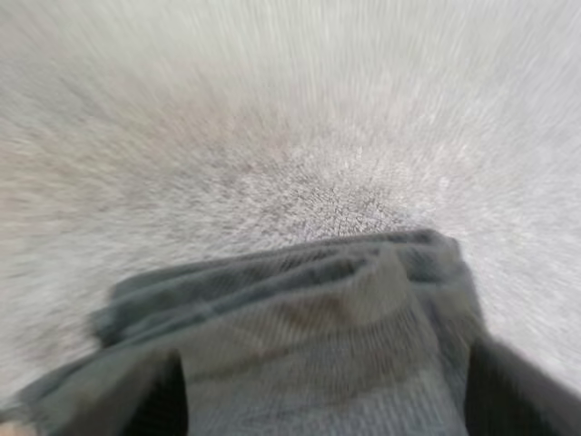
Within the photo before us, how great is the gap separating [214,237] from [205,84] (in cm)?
6.1

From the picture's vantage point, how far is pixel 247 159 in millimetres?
223

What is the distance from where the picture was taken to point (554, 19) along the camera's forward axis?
0.694 feet

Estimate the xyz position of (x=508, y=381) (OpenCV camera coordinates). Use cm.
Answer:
(3.1, 2.3, 8.3)

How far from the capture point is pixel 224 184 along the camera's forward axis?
22.5 centimetres

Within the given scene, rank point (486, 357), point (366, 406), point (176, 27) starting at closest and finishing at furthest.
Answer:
point (486, 357)
point (366, 406)
point (176, 27)

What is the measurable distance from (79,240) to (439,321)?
0.15 meters

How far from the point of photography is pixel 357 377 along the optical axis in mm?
173

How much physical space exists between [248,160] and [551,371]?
16.1 cm

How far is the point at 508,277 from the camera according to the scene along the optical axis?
0.773 feet

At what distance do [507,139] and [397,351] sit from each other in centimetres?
10.3

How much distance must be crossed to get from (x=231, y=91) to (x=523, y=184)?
0.12m

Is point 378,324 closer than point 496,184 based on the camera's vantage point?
Yes

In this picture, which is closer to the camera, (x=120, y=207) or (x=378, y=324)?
(x=378, y=324)

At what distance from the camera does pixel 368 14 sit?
210 mm

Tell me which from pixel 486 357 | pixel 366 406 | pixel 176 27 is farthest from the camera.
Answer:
pixel 176 27

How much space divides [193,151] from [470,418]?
0.16 m

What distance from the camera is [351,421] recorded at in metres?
0.17

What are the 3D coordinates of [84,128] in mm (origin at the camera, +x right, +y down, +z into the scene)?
(-86, -39, 219)

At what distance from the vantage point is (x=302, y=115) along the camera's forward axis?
0.719 ft

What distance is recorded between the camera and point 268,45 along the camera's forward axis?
0.696 ft

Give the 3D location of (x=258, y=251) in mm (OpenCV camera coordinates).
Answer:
(-18, 10, 229)

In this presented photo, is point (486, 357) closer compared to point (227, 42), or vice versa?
point (486, 357)
